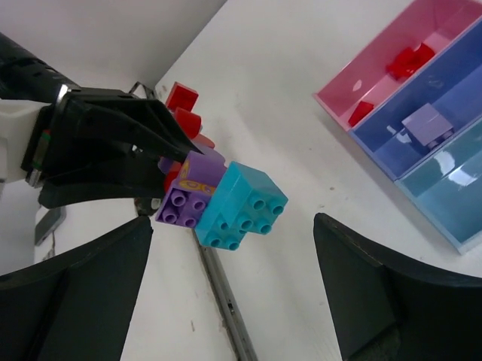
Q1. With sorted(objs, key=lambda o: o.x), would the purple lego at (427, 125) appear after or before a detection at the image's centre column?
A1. after

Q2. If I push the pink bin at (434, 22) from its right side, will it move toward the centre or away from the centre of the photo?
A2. toward the centre

